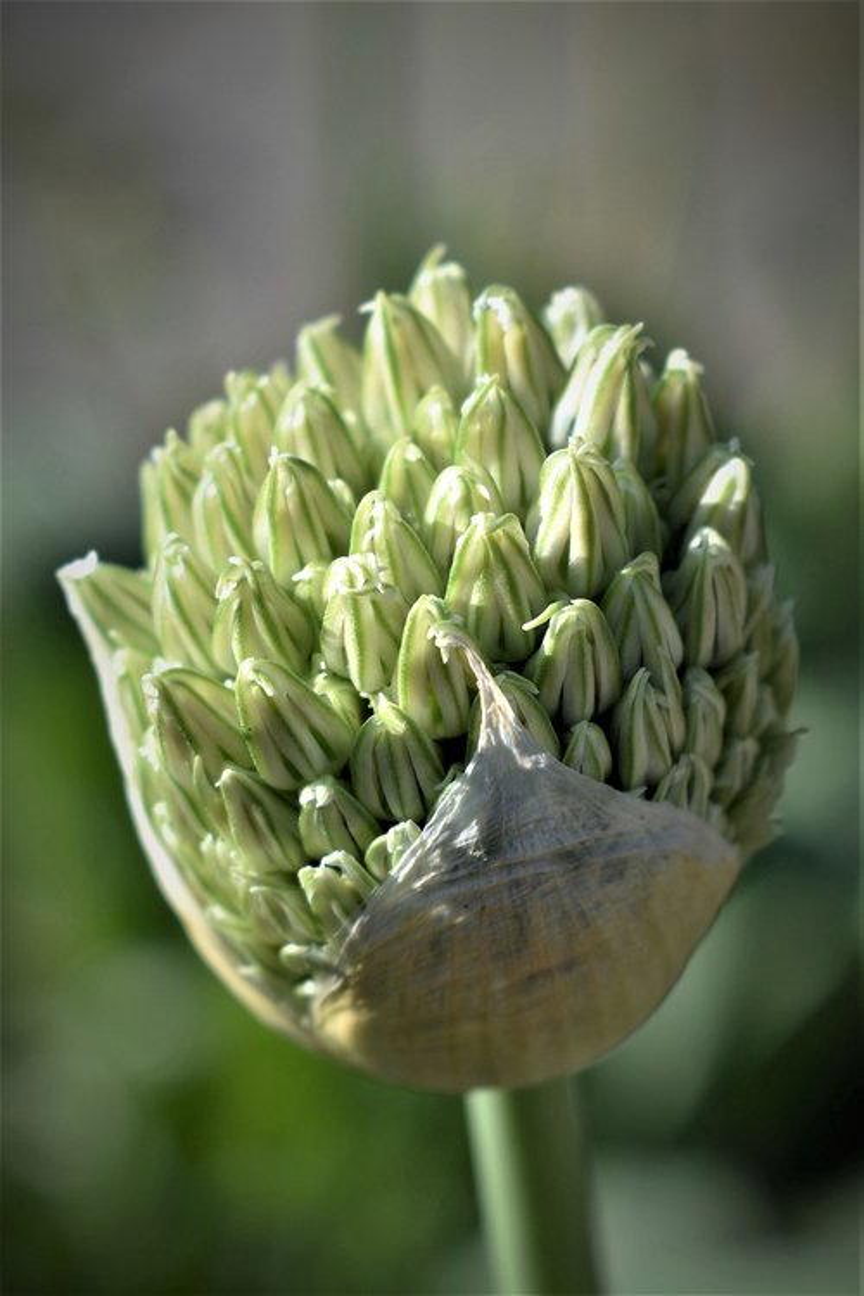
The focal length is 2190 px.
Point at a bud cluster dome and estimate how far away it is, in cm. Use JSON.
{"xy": [406, 560], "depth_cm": 12.7}
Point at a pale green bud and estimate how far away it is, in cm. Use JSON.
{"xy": [578, 522], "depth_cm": 12.8}
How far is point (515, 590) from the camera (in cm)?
12.6
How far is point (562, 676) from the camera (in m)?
0.127
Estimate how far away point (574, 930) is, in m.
0.127
